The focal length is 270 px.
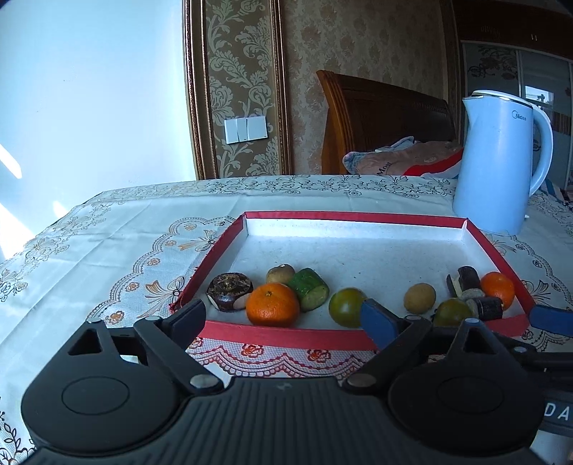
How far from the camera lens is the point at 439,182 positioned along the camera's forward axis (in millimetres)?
572

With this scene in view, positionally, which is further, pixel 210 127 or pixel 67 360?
pixel 210 127

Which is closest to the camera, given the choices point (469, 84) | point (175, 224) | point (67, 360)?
point (67, 360)

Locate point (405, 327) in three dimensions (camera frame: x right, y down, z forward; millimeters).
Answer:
(52, 38, 101)

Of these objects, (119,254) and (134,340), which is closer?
(134,340)

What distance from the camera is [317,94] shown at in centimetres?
113.7

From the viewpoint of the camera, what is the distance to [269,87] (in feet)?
3.05

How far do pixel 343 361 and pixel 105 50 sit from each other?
1.02m

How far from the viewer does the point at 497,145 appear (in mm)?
300

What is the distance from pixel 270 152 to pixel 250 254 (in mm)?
799

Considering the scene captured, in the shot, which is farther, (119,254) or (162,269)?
(119,254)

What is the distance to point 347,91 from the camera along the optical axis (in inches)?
44.82

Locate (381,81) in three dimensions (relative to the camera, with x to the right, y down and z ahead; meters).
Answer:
(0.622, -0.990, 1.399)

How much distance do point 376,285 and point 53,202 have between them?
972 millimetres

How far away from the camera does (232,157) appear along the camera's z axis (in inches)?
37.11

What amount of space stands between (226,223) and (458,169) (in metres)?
1.44

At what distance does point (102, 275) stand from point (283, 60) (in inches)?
40.05

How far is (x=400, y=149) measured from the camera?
123.6 centimetres

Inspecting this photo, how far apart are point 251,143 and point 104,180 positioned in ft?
1.82

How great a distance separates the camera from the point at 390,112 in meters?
1.38

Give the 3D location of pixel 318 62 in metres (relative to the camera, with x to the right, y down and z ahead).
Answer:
(0.171, -0.843, 1.078)

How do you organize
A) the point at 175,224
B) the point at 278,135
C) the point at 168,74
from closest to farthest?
the point at 175,224, the point at 168,74, the point at 278,135

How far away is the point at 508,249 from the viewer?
292 millimetres
